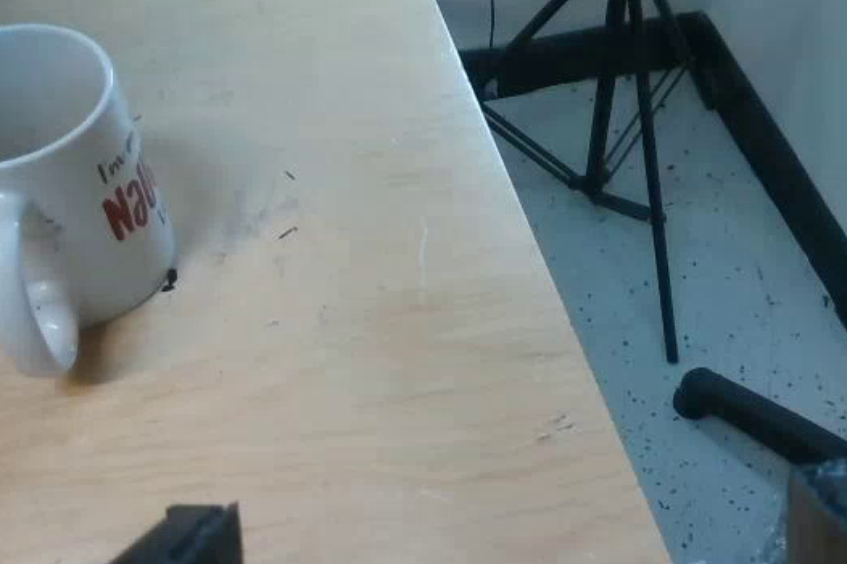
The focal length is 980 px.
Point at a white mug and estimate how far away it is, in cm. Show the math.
Position in the image: (66, 216)
Edges: (31, 24), (85, 324)
Apparent size = √((85 - 31)² + (324 - 24)²) = 305 px
True size ≈ 12.1 cm
Depth = focal length · true size / apparent size = 980 · 12.1 / 305 = 38.9 cm
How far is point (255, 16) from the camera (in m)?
0.551
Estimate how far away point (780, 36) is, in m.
1.389
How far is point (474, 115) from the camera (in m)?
0.507
